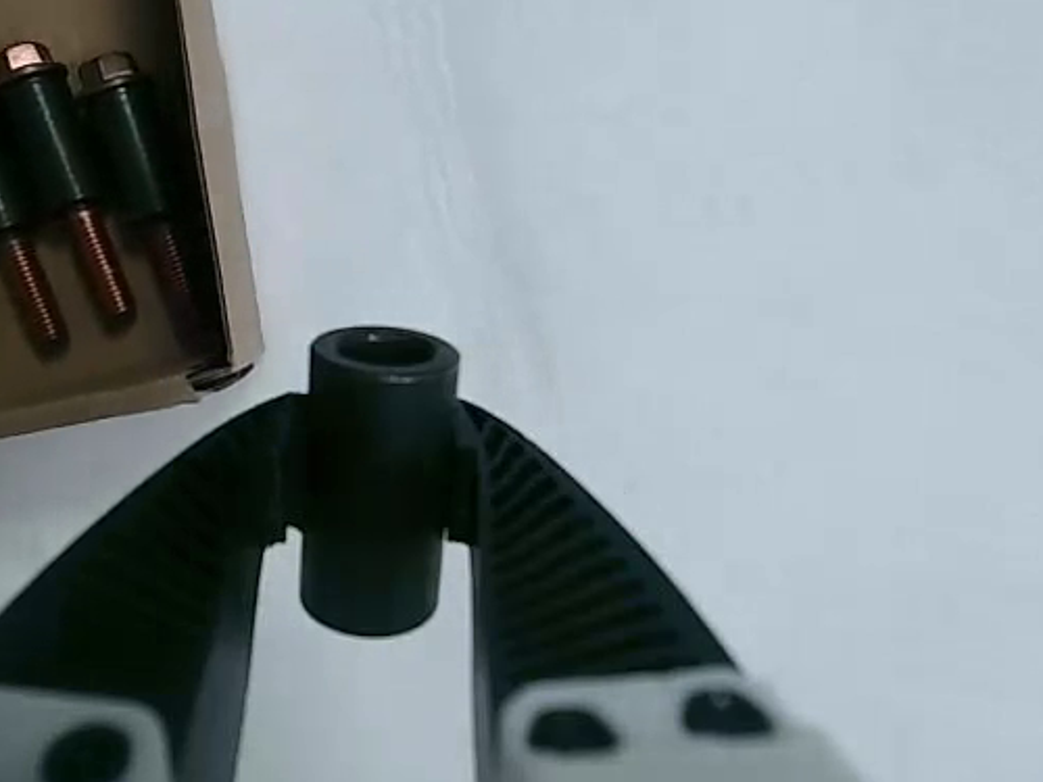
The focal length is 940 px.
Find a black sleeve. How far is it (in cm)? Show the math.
Location: (380, 484)
Edge pixels: (380, 328), (380, 637)
Size in pixels = 637 - 328 = 309 px
Actual size ≈ 4.5 cm
Distance from the camera = focal length * actual size / size in pixels = 940 * 4.5 / 309 = 13.7 cm
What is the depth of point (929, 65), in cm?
24.4
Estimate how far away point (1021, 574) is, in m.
0.243
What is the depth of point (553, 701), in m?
0.080
